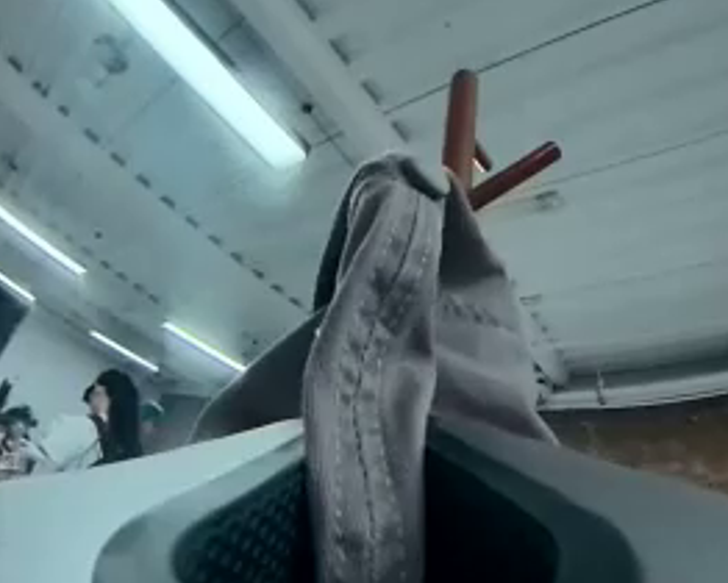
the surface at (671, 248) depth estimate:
216 centimetres.
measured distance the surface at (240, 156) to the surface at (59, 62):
131 centimetres.
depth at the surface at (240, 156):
238 centimetres.
